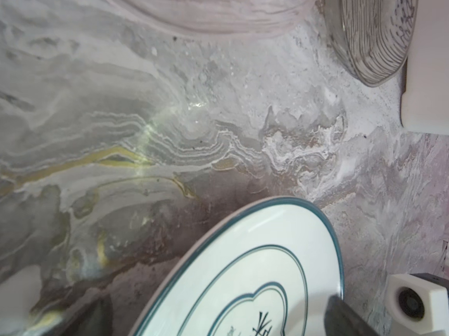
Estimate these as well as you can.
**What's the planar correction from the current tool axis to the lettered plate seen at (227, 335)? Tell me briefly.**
Move the gripper 0.4 cm right and 3.0 cm down.

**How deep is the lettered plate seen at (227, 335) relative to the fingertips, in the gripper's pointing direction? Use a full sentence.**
In the pointing direction, the distance still to close between the jaws and the lettered plate seen at (227, 335) is 1.0 cm.

